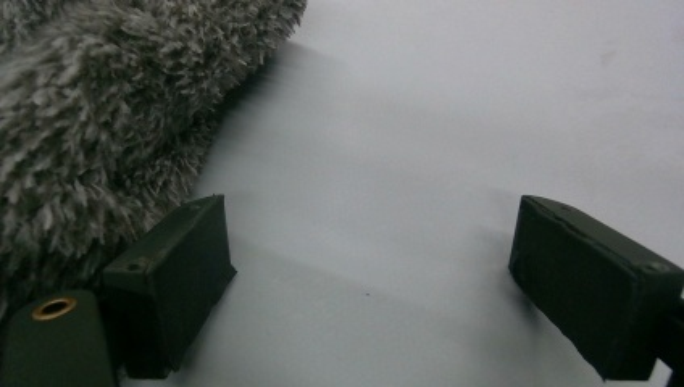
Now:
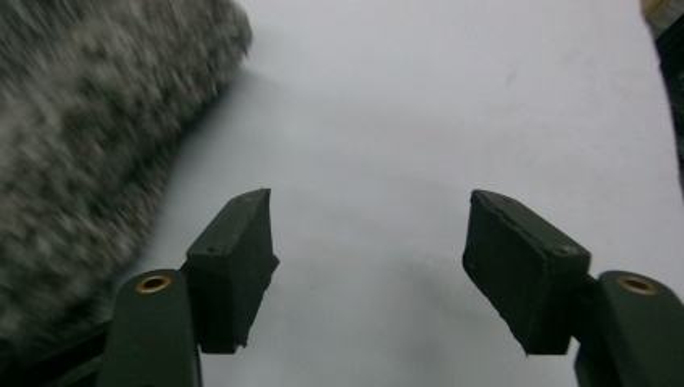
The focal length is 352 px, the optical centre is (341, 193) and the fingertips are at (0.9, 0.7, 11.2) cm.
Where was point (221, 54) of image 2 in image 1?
[272, 17]
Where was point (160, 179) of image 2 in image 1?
[197, 158]
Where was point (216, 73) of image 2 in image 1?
[265, 39]
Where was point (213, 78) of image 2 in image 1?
[265, 47]
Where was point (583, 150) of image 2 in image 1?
out of view
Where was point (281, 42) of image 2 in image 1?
[339, 17]
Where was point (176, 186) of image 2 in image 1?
[215, 166]
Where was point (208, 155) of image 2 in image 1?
[252, 135]
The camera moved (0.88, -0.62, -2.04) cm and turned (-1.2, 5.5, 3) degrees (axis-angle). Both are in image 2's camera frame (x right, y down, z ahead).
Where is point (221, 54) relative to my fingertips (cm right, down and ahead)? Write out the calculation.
Match in image 1: (272, 17)
Lens distortion: small
With the camera's turn undone = (272, 17) rotated by (1.2, -5.5, -3) degrees = (225, 8)
Shift in y = 8 - 54 = -46 px
Pixels from centre = 8 - 193 = -185 px
Depth = (focal length × move down - pixels from centre × move ahead) / shift = (352 × (-0.62) - (-185) × (-2.04)) / (-46) = (-218.24 - 377.4) / (-46) = -595.64 / (-46) = 12.9 cm
Right of the camera = (x - centre x) × depth / focal length = (221 - 341) × 12.9 / 352 = -4.4 cm
Down from the camera = (y - centre y) × depth / focal length = (54 - 193) × 12.9 / 352 = -5.1 cm
Offset = (right, down, depth) - fingertips = (-4.4, -5.1, 12.9) - (0.9, 0.7, 11.2) = (-5.3, -5.8, 1.7) cm
Would the fingertips close on that exact spot? no
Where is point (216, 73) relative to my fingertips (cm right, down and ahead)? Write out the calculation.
Match in image 1: (265, 39)
Lens distortion: small
With the camera's turn undone = (265, 39) rotated by (1.2, -5.5, -3) degrees = (219, 31)
Shift in y = 31 - 73 = -42 px
Pixels from centre = 31 - 193 = -162 px
Depth = (focal length × move down - pixels from centre × move ahead) / shift = (352 × (-0.62) - (-162) × (-2.04)) / (-42) = (-218.24 - 330.48) / (-42) = -548.72 / (-42) = 13.1 cm
Right of the camera = (x - centre x) × depth / focal length = (216 - 341) × 13.1 / 352 = -4.7 cm
Down from the camera = (y - centre y) × depth / focal length = (73 - 193) × 13.1 / 352 = -4.5 cm
Offset = (right, down, depth) - fingertips = (-4.7, -4.5, 13.1) - (0.9, 0.7, 11.2) = (-5.6, -5.2, 1.9) cm
Would the fingertips close on that exact spot? no
